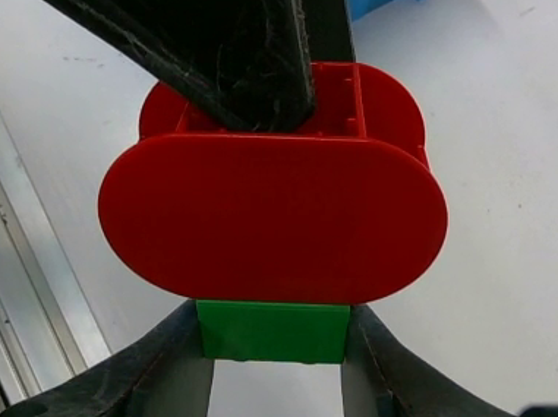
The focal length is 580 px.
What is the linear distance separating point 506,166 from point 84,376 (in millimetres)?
364

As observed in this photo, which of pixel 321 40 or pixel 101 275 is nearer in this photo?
pixel 321 40

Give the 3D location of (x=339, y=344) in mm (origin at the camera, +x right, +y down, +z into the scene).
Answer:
(13, 30, 126)

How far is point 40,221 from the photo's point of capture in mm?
368

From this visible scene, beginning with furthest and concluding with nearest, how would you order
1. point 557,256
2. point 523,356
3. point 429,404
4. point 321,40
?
point 557,256 → point 523,356 → point 321,40 → point 429,404

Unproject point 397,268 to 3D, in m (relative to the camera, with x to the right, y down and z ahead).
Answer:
(0.023, 0.012, 0.112)

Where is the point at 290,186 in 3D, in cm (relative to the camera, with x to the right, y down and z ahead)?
(0.2, -0.4, 10.4)

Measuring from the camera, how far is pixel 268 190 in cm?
10.5

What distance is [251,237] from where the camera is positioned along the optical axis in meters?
0.11

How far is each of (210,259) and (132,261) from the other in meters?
0.02

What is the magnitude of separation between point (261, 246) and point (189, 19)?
0.140 feet

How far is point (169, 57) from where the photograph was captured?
0.10 metres

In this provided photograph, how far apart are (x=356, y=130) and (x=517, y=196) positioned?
32.5 centimetres

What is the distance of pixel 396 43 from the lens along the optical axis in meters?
0.42

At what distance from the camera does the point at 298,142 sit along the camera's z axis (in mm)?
99

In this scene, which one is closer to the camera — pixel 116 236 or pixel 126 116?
pixel 116 236

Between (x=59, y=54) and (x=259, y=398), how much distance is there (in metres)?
0.27

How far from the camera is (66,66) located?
40.3 cm

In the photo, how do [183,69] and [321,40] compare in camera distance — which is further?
[321,40]

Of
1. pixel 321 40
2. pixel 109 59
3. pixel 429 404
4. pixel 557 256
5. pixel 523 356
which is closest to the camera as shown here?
pixel 429 404

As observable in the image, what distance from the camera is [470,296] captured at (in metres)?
0.36

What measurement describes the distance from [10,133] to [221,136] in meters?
0.33

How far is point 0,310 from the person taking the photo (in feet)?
1.16
